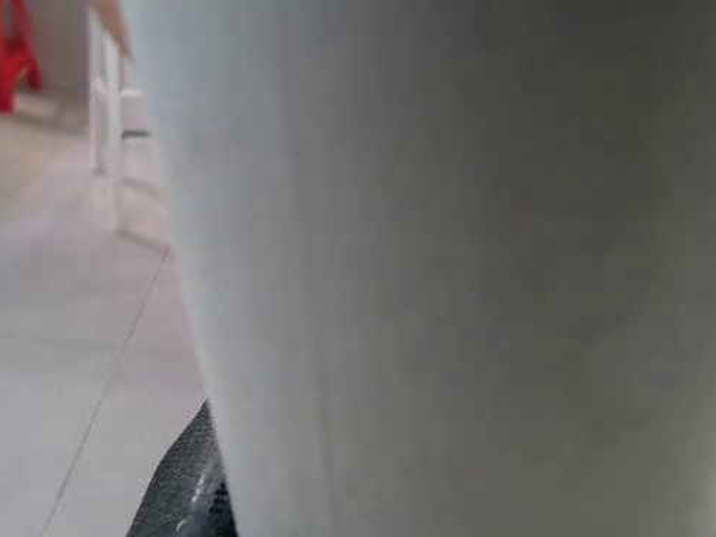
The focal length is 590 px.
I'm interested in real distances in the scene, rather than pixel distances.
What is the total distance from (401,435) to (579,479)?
0.017 meters

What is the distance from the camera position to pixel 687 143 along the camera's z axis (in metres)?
0.042

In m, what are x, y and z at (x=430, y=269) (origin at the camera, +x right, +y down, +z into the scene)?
(0.006, 0.000, 0.045)

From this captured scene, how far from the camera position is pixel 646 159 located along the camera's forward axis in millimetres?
41

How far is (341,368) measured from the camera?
0.050 meters

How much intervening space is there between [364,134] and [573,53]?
0.049ft

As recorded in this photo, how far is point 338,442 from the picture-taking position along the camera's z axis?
0.053 metres

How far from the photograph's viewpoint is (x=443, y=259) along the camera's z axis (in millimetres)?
45

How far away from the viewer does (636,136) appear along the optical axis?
1.61 inches

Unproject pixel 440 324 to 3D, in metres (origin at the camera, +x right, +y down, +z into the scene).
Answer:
(0.007, 0.004, 0.047)

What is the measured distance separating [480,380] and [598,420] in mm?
11

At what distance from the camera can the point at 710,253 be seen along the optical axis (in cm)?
4.5

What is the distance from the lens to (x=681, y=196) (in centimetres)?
4.3

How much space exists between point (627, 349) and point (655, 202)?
12 mm

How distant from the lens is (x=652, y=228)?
4.4 centimetres

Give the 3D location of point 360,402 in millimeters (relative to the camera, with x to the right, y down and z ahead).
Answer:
(0, 11, 51)
